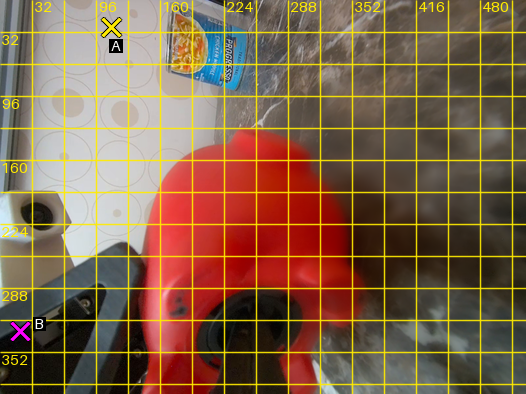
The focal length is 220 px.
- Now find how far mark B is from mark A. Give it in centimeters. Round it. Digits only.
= 64
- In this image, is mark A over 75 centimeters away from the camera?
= no
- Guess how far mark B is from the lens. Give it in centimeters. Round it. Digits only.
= 8
